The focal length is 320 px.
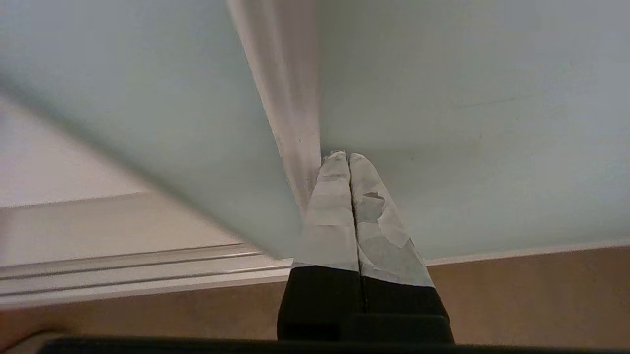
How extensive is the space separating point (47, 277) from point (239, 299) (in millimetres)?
514

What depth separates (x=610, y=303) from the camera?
37.51 inches

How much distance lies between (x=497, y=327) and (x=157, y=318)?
97.5cm

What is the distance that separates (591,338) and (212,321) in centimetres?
109.4

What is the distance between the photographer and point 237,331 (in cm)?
87.9

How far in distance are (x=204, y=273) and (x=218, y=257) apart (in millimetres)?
54

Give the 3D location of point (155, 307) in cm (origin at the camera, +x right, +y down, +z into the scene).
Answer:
(-45.8, 36.7, 89.3)

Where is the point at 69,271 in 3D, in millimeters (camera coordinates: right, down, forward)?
(-670, 253, 848)

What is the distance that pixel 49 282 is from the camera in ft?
2.746

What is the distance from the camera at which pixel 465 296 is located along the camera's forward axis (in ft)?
3.100

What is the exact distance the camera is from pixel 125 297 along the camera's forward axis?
89.9 cm

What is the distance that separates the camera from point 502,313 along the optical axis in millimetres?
929

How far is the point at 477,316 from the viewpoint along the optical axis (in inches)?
36.34

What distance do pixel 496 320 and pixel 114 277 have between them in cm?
108.5

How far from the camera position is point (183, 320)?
2.900 feet

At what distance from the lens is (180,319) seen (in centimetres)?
88.4

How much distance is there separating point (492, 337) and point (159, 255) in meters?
0.973

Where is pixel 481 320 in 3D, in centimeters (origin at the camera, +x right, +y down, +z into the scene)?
(48.0, 41.9, 91.8)
